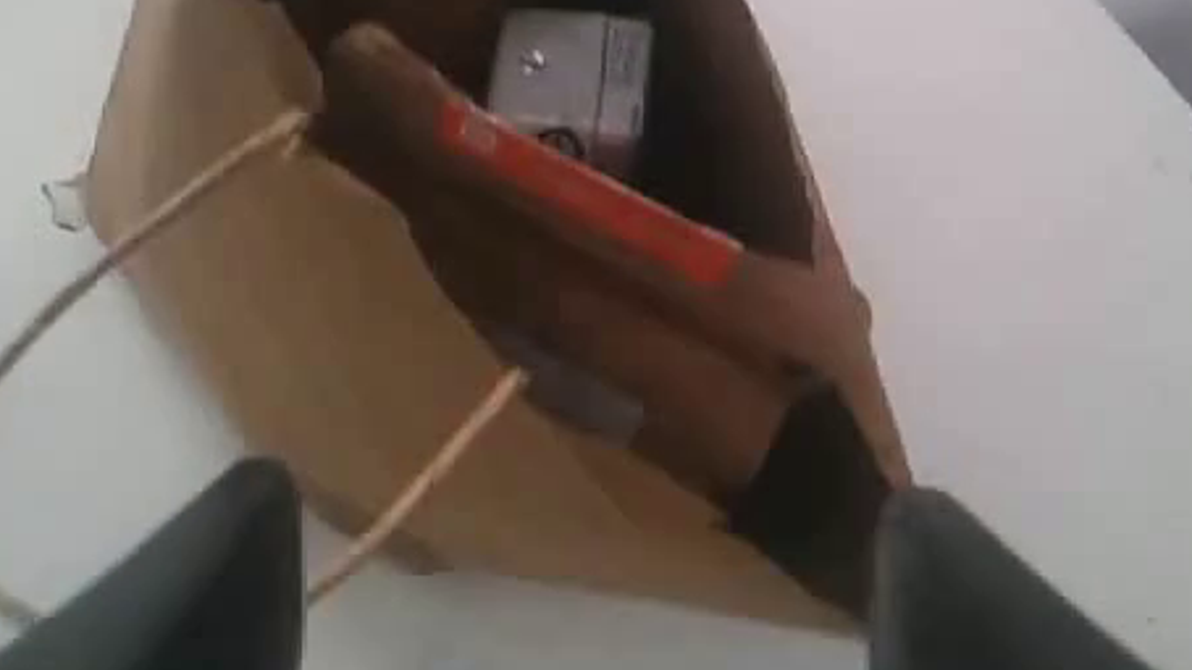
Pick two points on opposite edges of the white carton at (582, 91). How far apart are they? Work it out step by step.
Physical size ≈ 4.1 cm
Endpoints: (493, 75), (643, 102)
Apparent size = √((643 - 493)² + (102 - 75)²) = 152 px
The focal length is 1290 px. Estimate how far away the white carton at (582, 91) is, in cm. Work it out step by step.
Depth = focal length × physical size / apparent size = 1290 × 4.1 / 152 = 34.8 cm
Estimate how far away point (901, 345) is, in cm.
55.3
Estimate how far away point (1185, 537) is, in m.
0.551
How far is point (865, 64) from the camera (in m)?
0.604
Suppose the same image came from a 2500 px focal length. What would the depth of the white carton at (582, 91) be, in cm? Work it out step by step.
Depth = focal length × physical size / apparent size = 2500 × 4.1 / 152 = 67.4 cm
